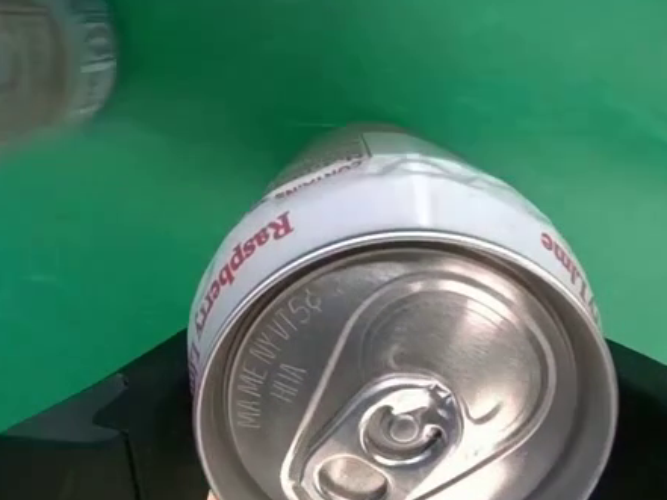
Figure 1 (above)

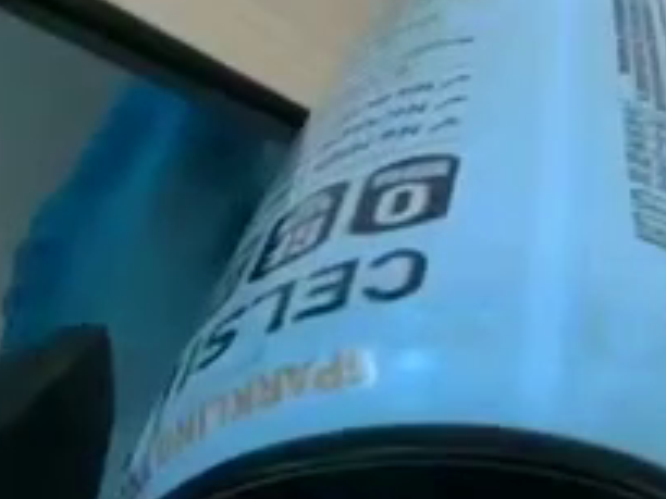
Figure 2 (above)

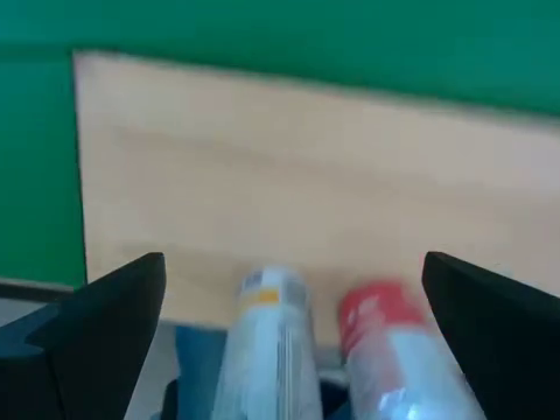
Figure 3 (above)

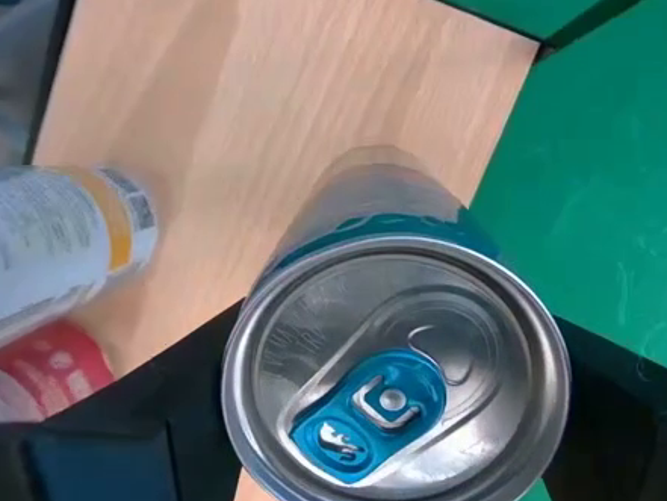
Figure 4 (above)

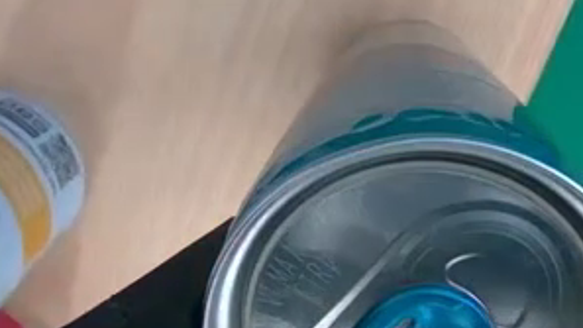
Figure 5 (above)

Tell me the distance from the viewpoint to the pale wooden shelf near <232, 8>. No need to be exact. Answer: 8 inches.
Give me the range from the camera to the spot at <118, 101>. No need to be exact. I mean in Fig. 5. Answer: 8 inches.
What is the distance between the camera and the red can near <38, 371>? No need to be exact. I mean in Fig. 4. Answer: 8 inches.
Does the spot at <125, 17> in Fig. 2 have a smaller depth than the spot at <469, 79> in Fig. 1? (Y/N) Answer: N.
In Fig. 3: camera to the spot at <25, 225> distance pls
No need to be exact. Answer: 13 inches.
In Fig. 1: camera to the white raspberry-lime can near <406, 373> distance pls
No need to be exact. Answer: 3 inches.
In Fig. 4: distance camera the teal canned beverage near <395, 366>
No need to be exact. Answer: 3 inches.
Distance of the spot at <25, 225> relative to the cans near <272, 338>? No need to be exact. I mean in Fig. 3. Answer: 10 inches.
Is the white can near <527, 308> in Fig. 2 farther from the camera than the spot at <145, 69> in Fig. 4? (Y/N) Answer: N.
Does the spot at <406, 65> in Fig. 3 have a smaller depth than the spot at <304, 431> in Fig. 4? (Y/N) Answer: N.
